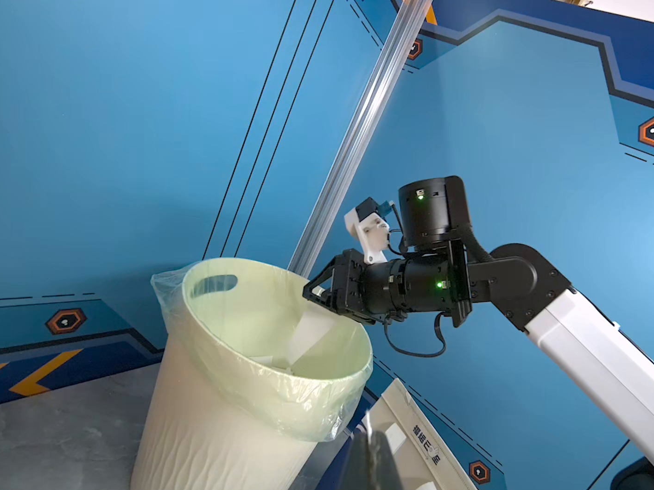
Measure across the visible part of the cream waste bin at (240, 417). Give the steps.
Physical size: about 23.4 cm
Edges: (152, 400), (347, 421)
Size in the image = sqrt((347 - 152)^2 + (421 - 400)^2) = 196 px
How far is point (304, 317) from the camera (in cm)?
55.5
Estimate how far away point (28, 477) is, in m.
0.388
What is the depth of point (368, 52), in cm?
69.0
